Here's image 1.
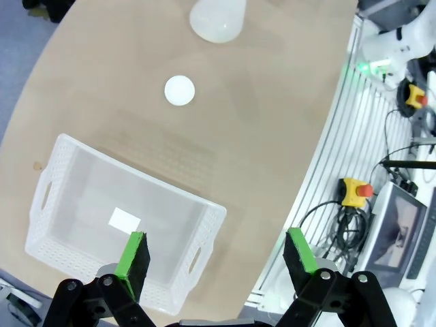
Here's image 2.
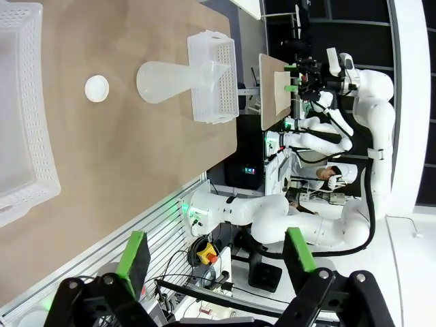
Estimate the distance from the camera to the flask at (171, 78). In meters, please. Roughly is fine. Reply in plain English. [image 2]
It's 0.50 m away.
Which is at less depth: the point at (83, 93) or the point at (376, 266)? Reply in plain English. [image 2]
the point at (83, 93)
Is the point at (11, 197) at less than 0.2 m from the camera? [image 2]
no
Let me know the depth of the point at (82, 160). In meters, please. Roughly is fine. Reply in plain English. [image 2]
0.42 m or so.
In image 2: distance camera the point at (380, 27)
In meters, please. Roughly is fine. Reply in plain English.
Roughly 3.42 m.
